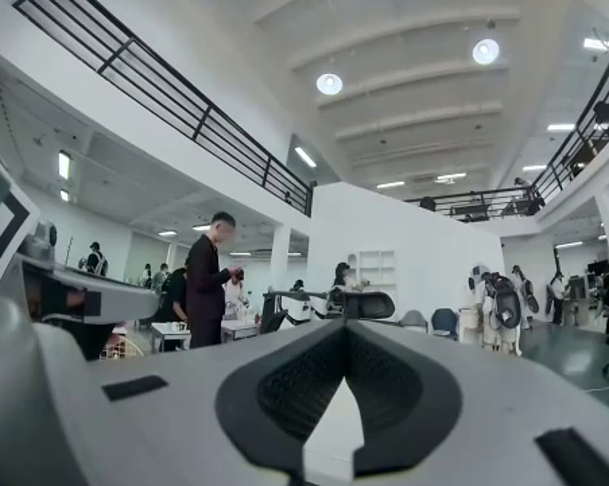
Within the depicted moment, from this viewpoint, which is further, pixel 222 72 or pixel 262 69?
pixel 262 69

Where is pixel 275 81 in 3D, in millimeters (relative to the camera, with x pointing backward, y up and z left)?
(-4014, 3811, 853)

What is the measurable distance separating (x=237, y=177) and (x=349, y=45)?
13.015 feet

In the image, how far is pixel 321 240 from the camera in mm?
4665

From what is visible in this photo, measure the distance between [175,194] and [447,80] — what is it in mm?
6992

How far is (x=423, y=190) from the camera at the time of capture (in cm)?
723.4

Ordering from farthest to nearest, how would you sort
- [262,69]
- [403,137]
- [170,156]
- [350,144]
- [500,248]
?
[350,144], [403,137], [262,69], [500,248], [170,156]

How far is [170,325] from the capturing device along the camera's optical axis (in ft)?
7.66

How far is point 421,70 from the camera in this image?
11.078 ft

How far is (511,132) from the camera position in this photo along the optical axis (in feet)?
11.25

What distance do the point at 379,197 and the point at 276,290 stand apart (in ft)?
9.44

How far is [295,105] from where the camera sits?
4680 mm

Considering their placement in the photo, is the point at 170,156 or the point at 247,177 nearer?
the point at 170,156

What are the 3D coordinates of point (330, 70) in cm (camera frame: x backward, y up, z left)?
(-407.4, 439.2, -49.9)

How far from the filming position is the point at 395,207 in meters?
3.87

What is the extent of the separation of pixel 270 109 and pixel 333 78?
5.340 feet

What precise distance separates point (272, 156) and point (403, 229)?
3112 mm

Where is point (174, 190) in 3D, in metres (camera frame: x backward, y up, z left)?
(-3.638, 0.941, 2.551)

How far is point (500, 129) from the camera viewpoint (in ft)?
12.64

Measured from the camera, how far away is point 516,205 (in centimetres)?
363.0

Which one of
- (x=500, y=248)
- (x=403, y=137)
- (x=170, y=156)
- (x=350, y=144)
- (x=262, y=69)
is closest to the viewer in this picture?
(x=170, y=156)

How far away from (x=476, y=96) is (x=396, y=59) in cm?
257.8

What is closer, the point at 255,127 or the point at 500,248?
the point at 500,248
